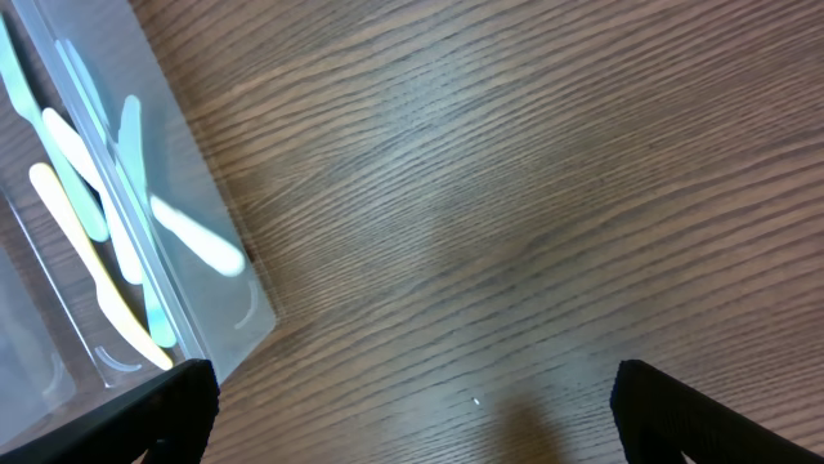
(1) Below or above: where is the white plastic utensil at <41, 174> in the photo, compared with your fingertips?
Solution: above
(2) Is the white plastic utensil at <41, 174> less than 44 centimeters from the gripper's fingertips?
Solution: yes
